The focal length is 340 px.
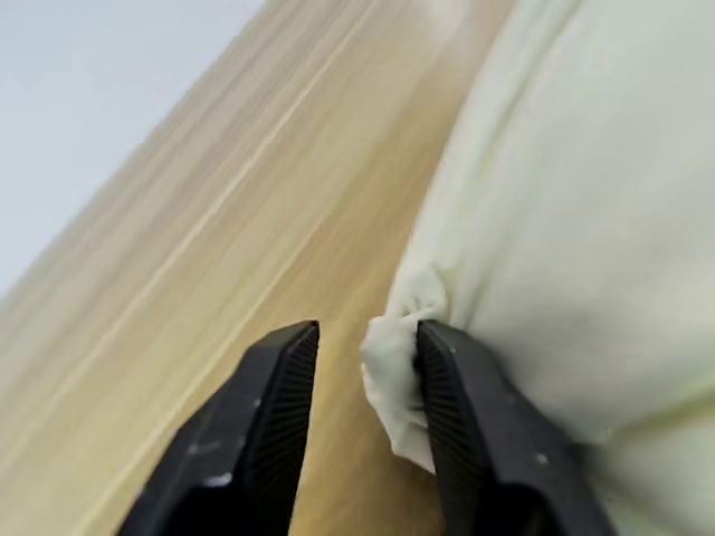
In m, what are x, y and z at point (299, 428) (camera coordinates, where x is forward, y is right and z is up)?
(0.077, -0.014, -0.031)

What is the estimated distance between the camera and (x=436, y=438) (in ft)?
0.241

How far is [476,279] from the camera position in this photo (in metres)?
0.087

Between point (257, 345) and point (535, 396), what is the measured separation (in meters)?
0.060

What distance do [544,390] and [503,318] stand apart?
17 millimetres

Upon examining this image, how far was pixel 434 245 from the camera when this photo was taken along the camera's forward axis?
10.1 centimetres

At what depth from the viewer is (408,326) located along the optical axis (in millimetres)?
92

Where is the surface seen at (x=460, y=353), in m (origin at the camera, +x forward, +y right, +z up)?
(0.070, 0.020, -0.013)

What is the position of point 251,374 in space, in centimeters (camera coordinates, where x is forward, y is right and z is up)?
(6.6, -2.2, -1.6)

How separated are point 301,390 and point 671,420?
7.0 centimetres

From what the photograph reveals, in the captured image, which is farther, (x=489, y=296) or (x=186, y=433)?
(x=489, y=296)

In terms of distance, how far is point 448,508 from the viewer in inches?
2.59

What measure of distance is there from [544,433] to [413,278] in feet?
0.173

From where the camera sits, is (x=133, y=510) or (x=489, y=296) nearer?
(x=133, y=510)

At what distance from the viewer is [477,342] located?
0.077 m

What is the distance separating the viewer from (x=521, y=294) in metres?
0.074

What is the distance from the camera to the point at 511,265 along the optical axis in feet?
0.261

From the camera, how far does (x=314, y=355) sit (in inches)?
3.67
